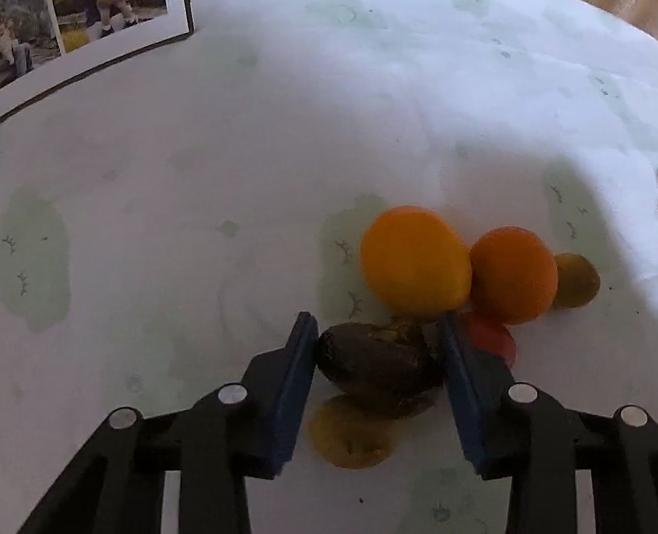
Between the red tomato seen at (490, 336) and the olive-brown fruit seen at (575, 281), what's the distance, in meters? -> approx. 0.054m
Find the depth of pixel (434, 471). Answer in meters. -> approx. 0.124m
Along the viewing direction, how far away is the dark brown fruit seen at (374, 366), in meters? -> approx. 0.104m
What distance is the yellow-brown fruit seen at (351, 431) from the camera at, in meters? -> approx. 0.108m
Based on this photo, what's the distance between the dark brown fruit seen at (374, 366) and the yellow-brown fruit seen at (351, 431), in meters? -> approx. 0.023m
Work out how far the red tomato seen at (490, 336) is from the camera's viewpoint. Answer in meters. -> approx. 0.124m
